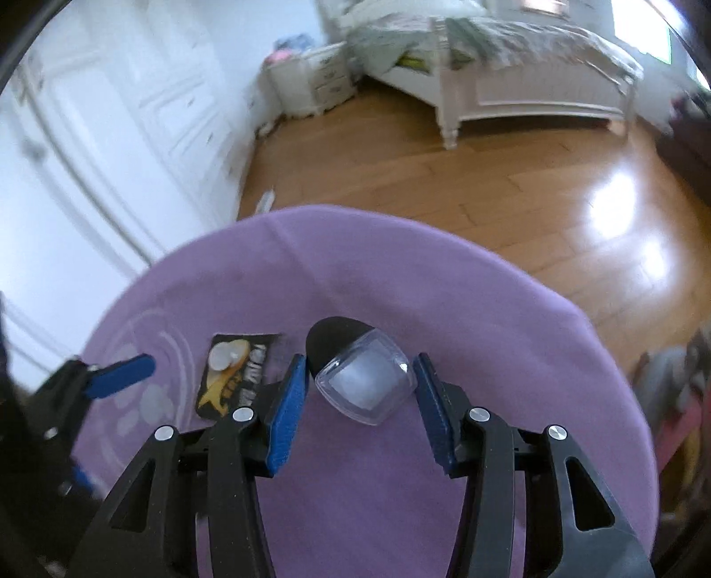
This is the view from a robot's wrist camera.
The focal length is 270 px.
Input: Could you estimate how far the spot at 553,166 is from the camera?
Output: The depth is 1002 millimeters.
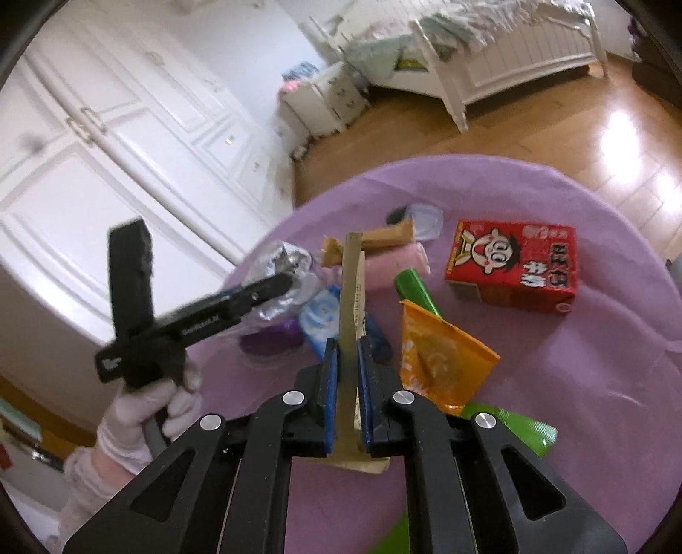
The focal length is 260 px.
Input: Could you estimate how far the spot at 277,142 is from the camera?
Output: The depth is 2063 millimeters.
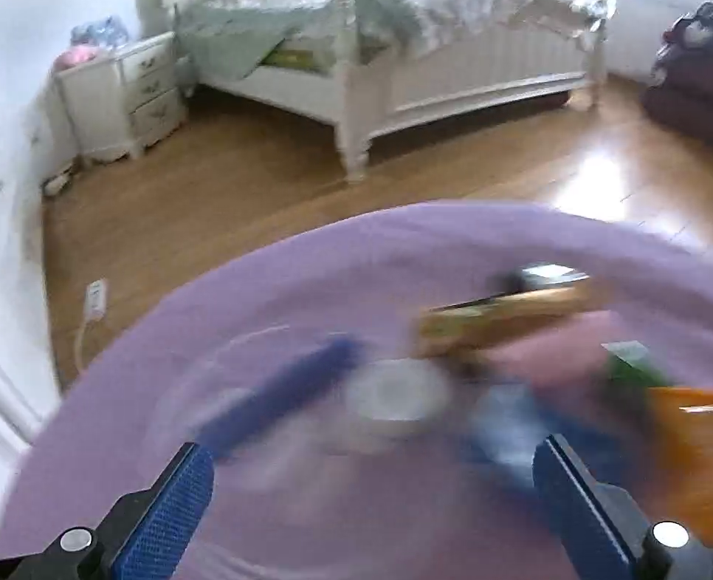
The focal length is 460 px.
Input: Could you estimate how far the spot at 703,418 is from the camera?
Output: The depth is 147 millimeters.
